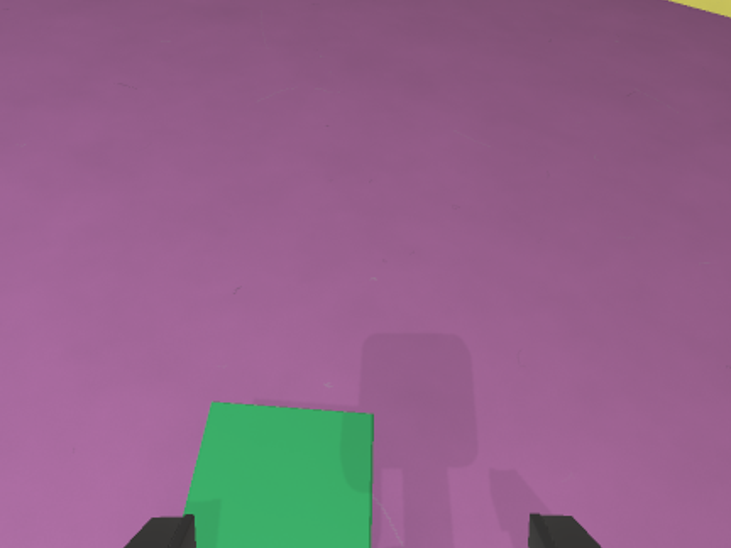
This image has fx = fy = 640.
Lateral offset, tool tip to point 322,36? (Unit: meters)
Left 0.032 m.
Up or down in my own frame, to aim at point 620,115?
Up.
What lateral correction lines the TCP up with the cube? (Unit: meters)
Left 0.021 m.
